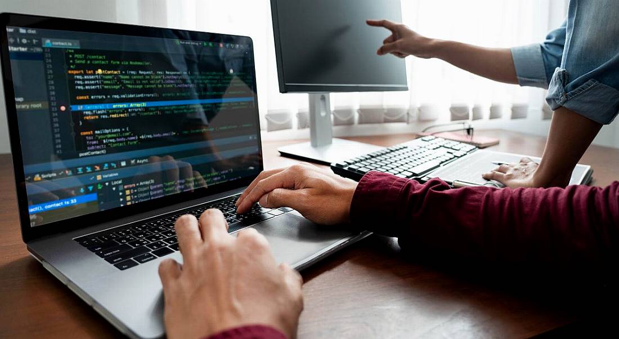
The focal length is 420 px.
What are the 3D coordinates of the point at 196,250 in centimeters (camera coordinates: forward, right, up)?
(41, -11, -8)

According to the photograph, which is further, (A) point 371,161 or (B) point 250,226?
(A) point 371,161

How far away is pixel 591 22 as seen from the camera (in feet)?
2.45

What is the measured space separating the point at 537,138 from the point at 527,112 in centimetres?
37

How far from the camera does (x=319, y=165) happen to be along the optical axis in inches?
41.5

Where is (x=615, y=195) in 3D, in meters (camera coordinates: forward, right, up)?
(0.46, 0.34, -0.03)

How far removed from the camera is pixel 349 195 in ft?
1.87

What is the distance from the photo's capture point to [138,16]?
3.85 ft

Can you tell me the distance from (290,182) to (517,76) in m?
0.85

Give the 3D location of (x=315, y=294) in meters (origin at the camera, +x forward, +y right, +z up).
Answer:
(0.44, 0.01, -0.13)

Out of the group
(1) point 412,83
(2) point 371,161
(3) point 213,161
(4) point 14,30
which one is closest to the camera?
(4) point 14,30

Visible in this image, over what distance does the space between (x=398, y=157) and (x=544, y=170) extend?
0.96 feet

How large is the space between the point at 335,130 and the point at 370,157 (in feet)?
2.08

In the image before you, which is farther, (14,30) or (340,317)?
(14,30)

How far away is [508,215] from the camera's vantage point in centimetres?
48

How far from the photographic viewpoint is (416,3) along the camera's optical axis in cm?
155

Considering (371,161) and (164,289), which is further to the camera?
(371,161)

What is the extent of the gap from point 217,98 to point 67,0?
68 cm

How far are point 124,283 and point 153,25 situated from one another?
0.96 m

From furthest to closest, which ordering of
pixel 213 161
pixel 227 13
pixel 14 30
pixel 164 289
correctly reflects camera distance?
1. pixel 227 13
2. pixel 213 161
3. pixel 14 30
4. pixel 164 289

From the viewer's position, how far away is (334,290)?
17.5 inches

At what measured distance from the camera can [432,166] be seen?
0.89 m

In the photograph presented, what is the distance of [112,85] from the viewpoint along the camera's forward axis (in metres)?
0.59
